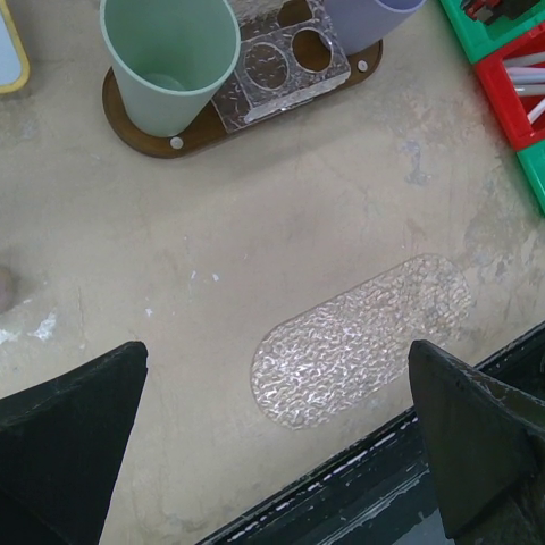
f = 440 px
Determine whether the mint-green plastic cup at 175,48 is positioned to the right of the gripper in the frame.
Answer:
no
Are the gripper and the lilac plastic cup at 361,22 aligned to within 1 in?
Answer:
no
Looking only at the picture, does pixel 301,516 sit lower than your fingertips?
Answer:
yes
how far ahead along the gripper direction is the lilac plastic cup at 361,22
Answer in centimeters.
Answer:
35.7 cm
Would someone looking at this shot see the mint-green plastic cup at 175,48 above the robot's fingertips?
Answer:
yes
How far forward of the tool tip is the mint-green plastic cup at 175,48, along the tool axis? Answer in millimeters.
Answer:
300 mm
